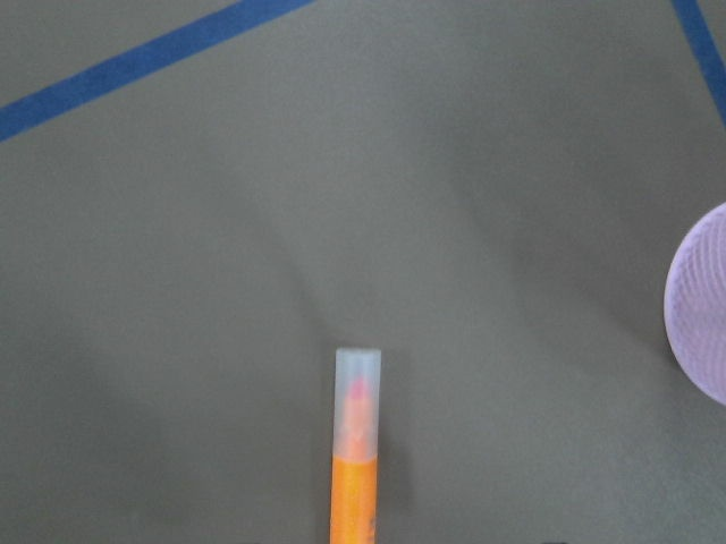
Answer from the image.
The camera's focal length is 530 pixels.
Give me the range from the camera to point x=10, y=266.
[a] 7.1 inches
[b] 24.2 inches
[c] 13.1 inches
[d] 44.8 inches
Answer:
a
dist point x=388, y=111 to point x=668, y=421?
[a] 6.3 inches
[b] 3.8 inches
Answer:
a
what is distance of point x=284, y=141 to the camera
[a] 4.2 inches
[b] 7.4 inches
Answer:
b
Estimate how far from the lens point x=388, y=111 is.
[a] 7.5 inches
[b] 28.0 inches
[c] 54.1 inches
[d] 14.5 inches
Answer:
a
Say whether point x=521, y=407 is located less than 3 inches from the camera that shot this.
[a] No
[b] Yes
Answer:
a
